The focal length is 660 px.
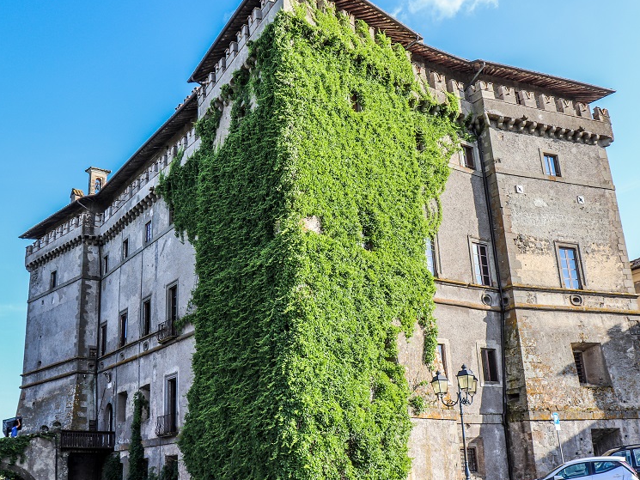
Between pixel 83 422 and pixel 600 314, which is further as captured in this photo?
pixel 83 422

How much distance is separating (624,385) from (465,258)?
7.51 metres

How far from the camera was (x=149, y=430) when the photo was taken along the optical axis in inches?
1008

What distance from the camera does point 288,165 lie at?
61.5 ft

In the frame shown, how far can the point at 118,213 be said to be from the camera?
107 feet

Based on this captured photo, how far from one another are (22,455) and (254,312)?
50.2 feet

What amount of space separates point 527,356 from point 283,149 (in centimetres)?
1153

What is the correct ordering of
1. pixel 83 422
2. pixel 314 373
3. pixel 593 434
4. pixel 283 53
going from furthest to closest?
pixel 83 422, pixel 593 434, pixel 283 53, pixel 314 373

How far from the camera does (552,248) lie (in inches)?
1018

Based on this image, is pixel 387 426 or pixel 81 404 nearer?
pixel 387 426

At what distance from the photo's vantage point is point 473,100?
26940mm

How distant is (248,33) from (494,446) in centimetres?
1609

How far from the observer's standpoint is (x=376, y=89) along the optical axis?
2299cm

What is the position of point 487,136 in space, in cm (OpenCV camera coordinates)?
(652, -406, 2637)

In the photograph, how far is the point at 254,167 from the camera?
66.1 feet

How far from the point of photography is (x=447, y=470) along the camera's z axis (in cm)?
2045

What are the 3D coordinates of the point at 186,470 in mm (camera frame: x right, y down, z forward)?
(-4344, 7533, 21440)

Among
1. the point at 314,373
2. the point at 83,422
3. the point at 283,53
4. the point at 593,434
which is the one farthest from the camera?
the point at 83,422

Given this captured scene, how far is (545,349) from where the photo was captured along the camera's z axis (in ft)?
78.7

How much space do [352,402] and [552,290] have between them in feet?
36.1

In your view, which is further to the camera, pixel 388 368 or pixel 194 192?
pixel 194 192

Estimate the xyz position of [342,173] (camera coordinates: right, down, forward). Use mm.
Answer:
(670, -2042, 20306)

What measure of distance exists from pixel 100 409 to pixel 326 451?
18.3m
